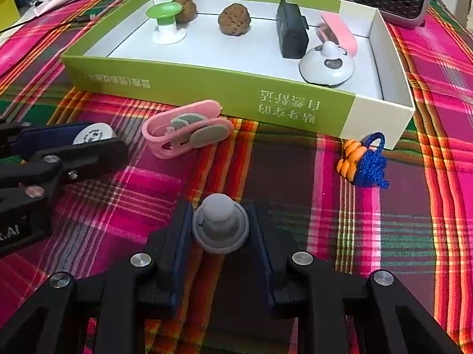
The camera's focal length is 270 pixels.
[request] Judging by the image, how wide do you think the pink clip at (166, 144) is?
(A) 1.0 inches
(B) 0.6 inches
(C) 0.2 inches
(D) 0.3 inches
[reply] A
[request] What's the depth of the walnut at (235, 21) in this frame?
(A) 8.5 inches
(B) 4.4 inches
(C) 1.2 inches
(D) 2.3 inches
[reply] A
[request] What's the real length of the pink clip at (166, 144), longest dimension?
(A) 2.3 inches
(B) 1.6 inches
[reply] B
